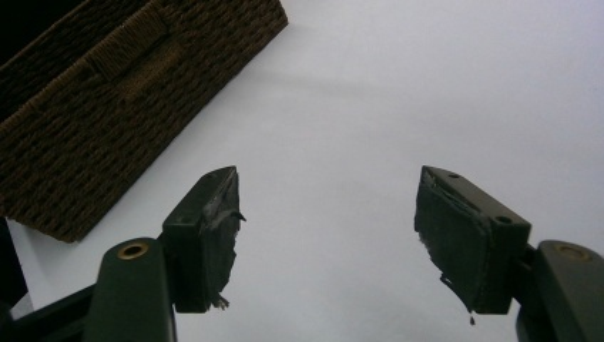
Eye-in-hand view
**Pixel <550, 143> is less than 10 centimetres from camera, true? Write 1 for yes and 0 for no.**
0

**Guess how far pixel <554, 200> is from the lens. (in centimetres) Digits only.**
17.2

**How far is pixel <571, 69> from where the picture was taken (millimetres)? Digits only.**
215

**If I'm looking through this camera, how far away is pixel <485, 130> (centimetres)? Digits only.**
21.4

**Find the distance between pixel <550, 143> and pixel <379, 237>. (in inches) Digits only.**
4.8

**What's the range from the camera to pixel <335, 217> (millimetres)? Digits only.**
222

